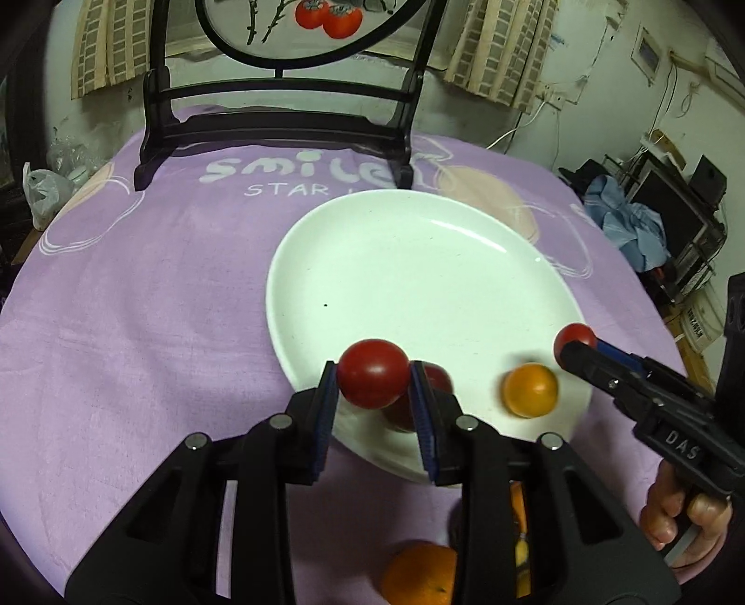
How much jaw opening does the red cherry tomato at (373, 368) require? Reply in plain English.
Roughly 2.8 cm.
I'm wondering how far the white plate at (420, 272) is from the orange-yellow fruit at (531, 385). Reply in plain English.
Around 12.9 cm.
